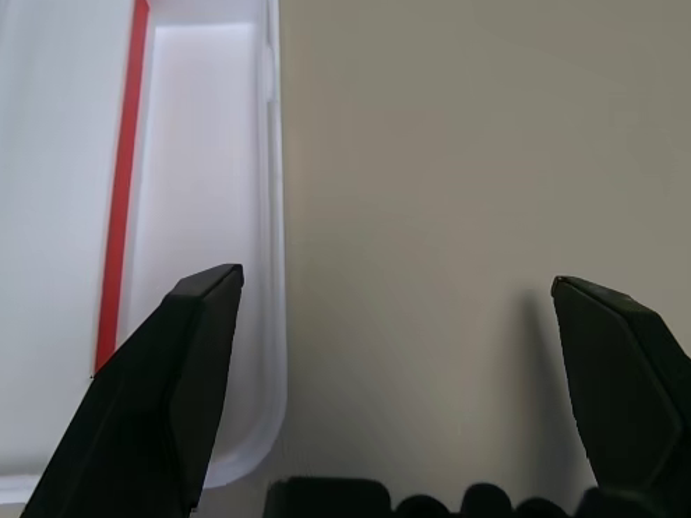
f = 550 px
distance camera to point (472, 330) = 12.2 cm
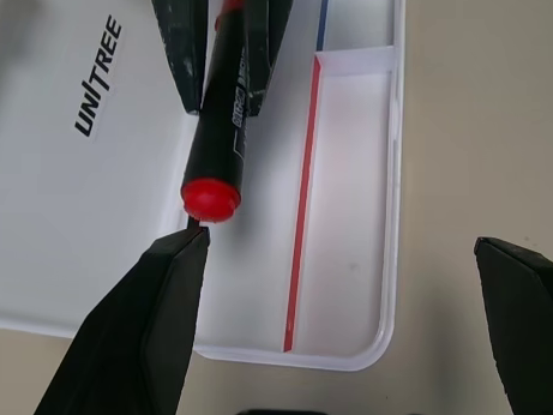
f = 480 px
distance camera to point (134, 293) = 9.0 cm
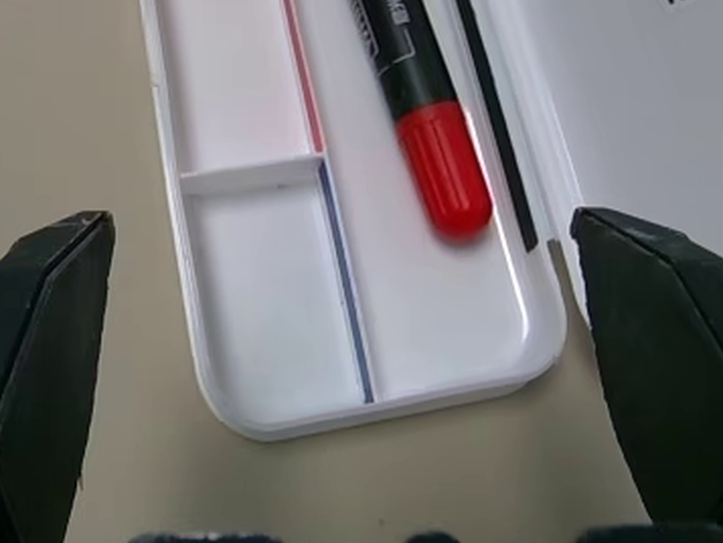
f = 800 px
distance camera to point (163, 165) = 19.9 cm
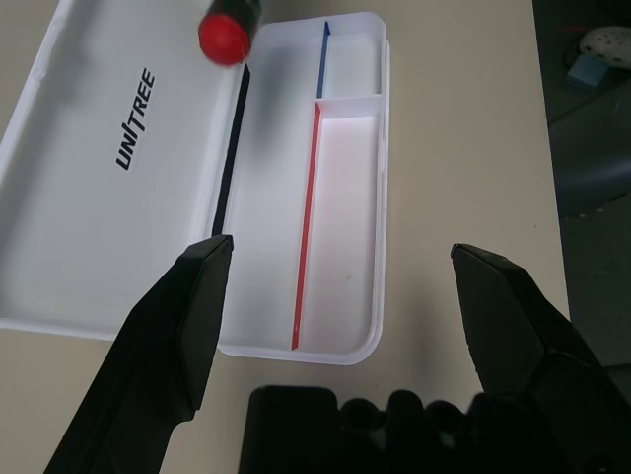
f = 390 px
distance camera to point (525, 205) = 17.9 cm
